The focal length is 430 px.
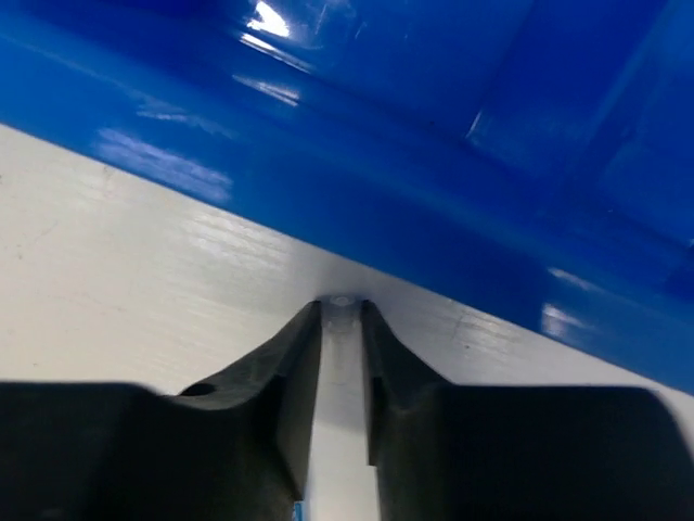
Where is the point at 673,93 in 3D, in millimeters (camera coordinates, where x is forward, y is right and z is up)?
(113, 85, 44)

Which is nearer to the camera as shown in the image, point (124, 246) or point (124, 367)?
point (124, 246)

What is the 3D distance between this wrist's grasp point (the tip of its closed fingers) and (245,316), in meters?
0.033

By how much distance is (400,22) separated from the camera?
0.357 ft

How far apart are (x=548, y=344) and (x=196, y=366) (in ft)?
0.428

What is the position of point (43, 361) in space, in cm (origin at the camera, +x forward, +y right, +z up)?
(16.1, -12.0, -4.0)

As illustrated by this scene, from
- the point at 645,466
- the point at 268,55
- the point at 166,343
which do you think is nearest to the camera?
the point at 645,466

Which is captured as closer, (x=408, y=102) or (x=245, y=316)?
(x=408, y=102)

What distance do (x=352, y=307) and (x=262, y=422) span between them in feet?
0.264

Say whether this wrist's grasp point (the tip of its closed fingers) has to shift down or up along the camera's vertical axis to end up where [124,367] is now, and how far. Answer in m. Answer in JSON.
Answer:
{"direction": "down", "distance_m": 0.023}

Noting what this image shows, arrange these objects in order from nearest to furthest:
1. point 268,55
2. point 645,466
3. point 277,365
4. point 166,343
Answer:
point 645,466 < point 277,365 < point 268,55 < point 166,343

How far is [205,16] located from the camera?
0.362ft

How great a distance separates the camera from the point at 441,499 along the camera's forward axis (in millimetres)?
34

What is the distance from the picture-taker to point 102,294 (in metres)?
0.148

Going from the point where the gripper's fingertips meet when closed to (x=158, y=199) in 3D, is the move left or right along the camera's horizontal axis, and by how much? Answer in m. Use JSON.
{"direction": "left", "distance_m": 0.056}

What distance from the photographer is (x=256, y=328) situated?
6.02 inches

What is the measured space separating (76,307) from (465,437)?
0.528ft

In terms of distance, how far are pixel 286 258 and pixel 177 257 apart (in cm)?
3.7

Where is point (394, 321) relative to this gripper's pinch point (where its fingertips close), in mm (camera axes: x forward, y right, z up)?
(2, 19, -4)

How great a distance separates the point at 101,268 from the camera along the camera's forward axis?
14.4 cm

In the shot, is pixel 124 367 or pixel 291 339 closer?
pixel 291 339

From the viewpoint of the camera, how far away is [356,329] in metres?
0.152

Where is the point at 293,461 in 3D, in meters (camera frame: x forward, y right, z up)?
(0.099, -0.015, -0.048)

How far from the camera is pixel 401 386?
7.6cm

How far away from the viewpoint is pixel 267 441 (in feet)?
0.242

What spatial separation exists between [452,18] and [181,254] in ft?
0.352

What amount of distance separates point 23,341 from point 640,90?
21.9cm
